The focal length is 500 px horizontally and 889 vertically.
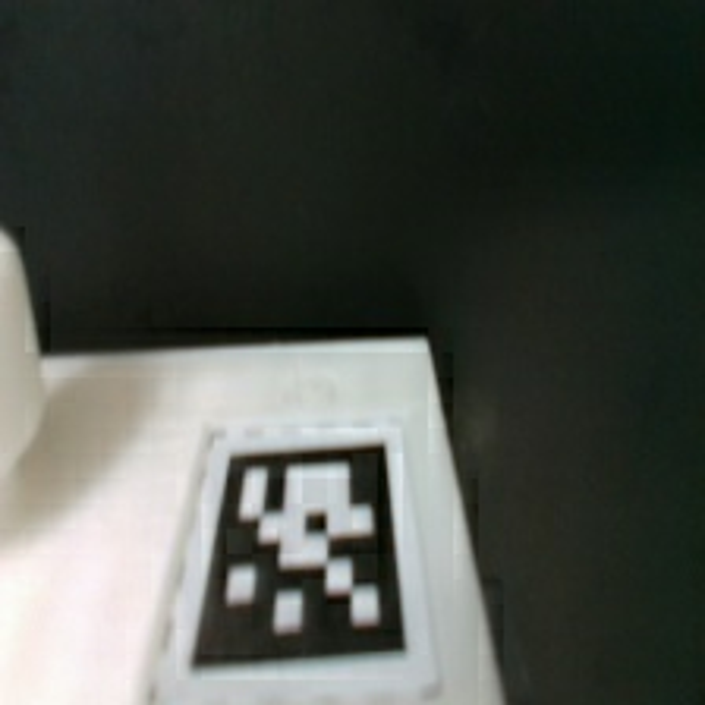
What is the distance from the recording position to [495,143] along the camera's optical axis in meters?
0.083

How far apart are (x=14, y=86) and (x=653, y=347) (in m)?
0.112

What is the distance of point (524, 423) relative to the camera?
0.095m

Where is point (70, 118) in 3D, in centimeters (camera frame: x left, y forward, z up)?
(4.4, 7.7, 2.0)

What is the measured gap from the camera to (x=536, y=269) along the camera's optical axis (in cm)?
8.8

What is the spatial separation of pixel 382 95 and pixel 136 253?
43 mm

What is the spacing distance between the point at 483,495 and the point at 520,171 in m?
0.036

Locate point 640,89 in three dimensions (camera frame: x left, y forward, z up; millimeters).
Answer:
(-47, 83, 24)

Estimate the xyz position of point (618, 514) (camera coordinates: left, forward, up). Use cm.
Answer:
(-5.3, 10.1, -1.9)

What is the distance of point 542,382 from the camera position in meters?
0.094

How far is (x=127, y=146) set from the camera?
7.8 cm

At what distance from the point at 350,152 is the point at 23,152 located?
51 millimetres

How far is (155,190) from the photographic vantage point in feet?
0.263

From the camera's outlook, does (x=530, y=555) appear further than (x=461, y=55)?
Yes

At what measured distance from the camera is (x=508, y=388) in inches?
3.67

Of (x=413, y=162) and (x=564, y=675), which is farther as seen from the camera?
(x=564, y=675)

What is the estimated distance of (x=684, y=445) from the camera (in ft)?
0.327

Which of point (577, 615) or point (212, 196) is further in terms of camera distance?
point (577, 615)

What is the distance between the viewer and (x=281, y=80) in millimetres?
78

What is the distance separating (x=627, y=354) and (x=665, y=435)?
0.014m
